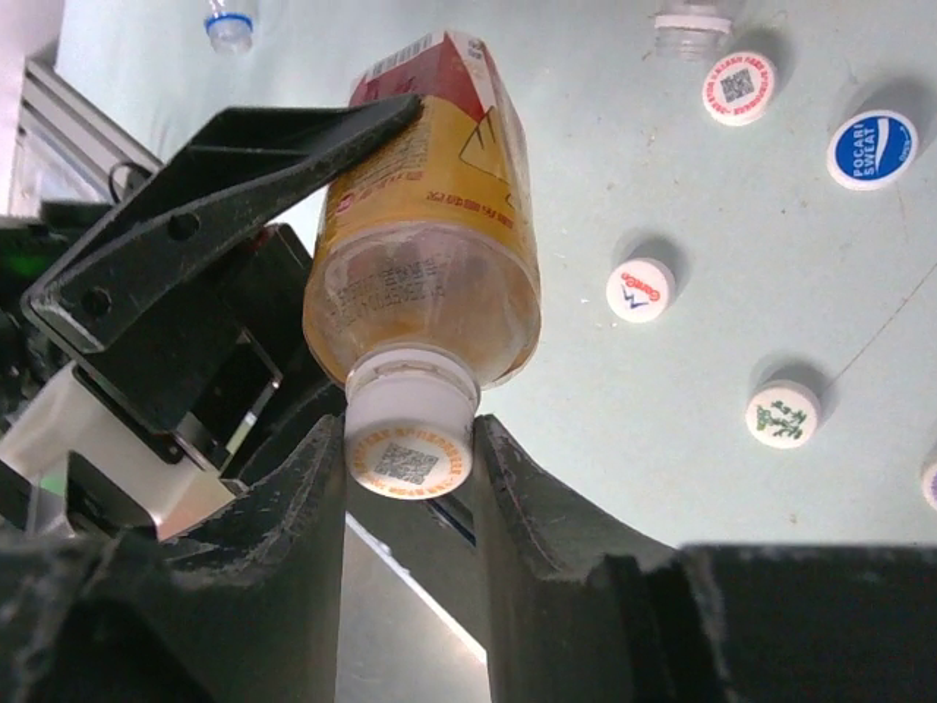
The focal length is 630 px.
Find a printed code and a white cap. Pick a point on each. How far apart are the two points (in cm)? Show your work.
Printed code: at (406, 465), depth ≈ 13.9 cm
White cap: at (415, 394), depth ≈ 13.5 cm
Gap in the image plane ≈ 1.6 cm
Depth gap = 13.9 - 13.5 = 0.4 cm
Total distance = √(gap in the image plane² + depth gap²) = √(1.6² + 0.4²) = 1.6 cm
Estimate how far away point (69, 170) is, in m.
0.610
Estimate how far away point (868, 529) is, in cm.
27.9
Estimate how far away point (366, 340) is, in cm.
15.9
